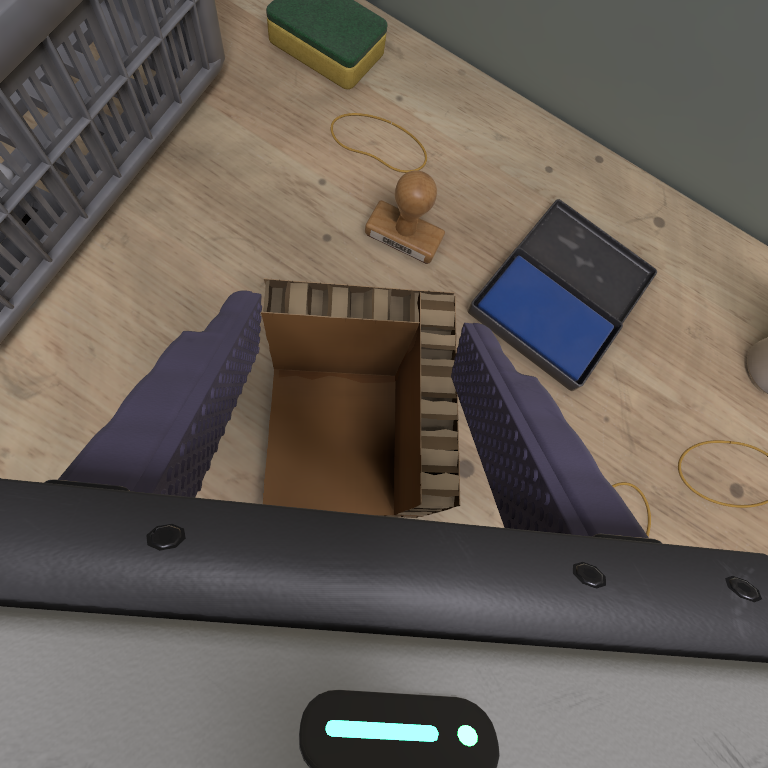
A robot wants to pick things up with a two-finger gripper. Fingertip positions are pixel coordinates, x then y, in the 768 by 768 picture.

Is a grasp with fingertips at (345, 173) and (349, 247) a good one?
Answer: No

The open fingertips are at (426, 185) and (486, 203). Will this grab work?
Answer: No

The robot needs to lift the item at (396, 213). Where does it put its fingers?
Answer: [[370, 182], [456, 227]]

